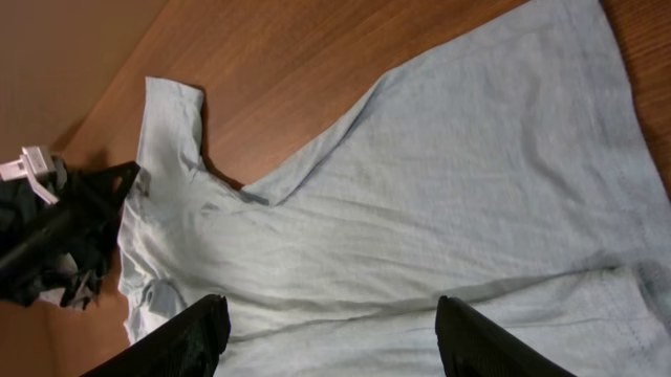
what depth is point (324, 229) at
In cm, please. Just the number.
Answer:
32.8
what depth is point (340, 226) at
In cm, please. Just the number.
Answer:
31.7
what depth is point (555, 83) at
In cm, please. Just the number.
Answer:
21.6
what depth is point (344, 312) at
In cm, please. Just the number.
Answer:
31.7
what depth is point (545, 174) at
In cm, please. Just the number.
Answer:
22.0
